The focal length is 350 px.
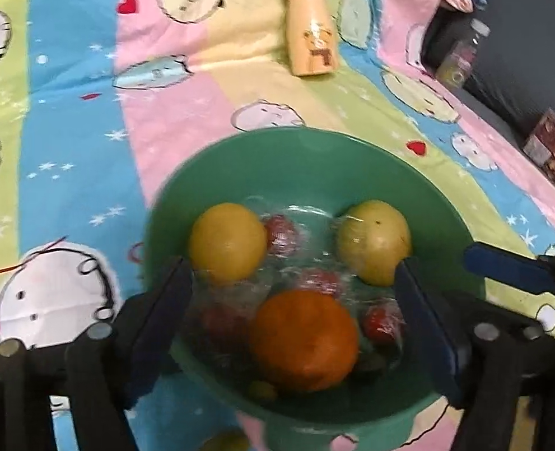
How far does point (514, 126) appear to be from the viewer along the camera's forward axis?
57.8cm

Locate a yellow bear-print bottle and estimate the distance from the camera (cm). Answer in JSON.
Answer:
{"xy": [309, 31], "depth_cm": 39.8}

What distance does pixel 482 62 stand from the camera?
565 millimetres

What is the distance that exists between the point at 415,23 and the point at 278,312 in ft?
2.099

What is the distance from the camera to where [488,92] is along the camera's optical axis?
23.35 inches

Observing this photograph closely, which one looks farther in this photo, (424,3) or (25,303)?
(424,3)

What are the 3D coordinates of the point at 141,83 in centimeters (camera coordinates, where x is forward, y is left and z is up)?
(37.5, 17.1, 16.9)

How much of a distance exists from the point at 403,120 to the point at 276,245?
30.9 centimetres

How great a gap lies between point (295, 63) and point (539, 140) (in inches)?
18.68

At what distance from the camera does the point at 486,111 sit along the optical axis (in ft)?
1.995

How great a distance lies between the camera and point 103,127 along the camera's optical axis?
31.4 cm

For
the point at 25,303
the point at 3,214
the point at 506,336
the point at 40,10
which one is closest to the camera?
the point at 506,336

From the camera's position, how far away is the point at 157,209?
18.2 centimetres

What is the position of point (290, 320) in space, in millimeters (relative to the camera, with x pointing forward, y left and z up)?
(185, -7, -52)

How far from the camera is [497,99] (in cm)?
58.5

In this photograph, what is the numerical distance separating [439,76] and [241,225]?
24.61 inches

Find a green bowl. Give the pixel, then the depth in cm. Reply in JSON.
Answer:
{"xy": [296, 143], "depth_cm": 25.2}

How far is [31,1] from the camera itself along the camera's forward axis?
25.5 cm

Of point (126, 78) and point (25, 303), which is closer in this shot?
point (25, 303)

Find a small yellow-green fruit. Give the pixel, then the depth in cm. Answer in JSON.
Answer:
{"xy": [223, 446], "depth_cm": 16.9}
